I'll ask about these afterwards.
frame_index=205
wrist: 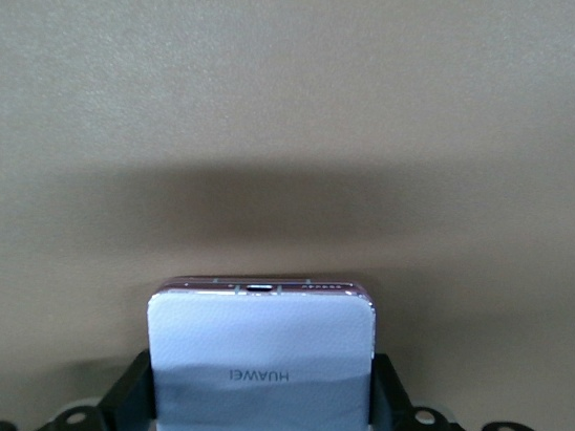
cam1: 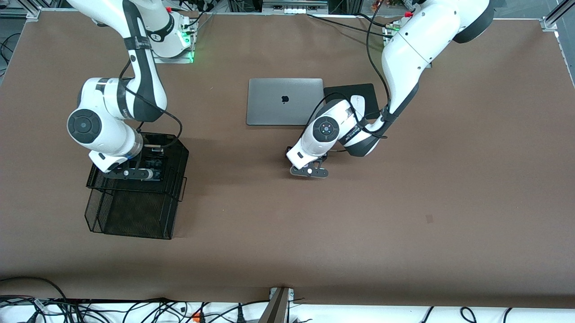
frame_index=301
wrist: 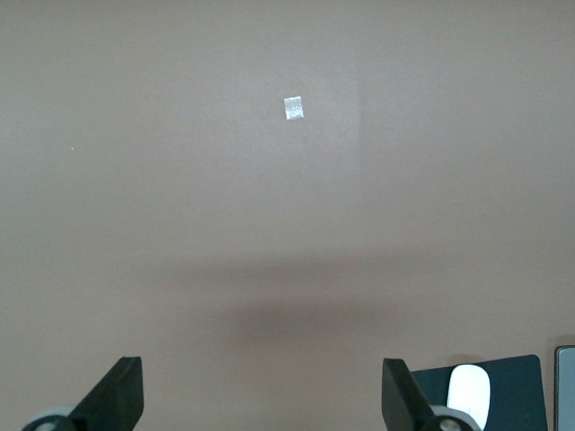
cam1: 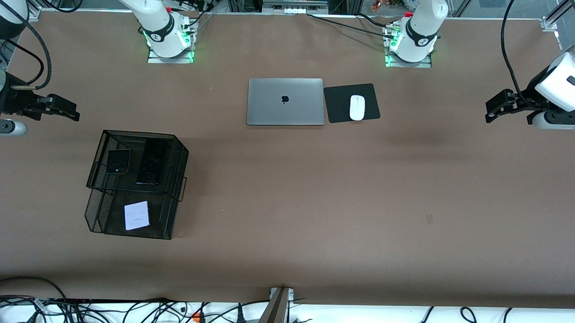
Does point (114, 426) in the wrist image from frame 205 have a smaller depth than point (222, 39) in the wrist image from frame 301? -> Yes.
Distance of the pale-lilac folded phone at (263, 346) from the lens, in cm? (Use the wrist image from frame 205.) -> Around 13.1 cm.
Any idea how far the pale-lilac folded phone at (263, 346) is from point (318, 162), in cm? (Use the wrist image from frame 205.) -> Around 6.5 cm.
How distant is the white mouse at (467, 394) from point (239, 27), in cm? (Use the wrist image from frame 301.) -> Around 61.8 cm.
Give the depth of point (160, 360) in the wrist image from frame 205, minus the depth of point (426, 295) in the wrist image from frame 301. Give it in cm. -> -45.9 cm.
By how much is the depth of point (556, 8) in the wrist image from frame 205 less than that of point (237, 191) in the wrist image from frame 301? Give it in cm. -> 44.4 cm.
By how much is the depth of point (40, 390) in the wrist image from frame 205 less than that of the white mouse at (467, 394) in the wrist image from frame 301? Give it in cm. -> 44.3 cm.
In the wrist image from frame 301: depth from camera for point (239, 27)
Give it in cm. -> Around 55.6 cm.
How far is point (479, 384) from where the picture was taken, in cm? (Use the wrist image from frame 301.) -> Around 59.0 cm.
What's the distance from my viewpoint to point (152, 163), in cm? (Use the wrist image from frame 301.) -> Around 58.5 cm.
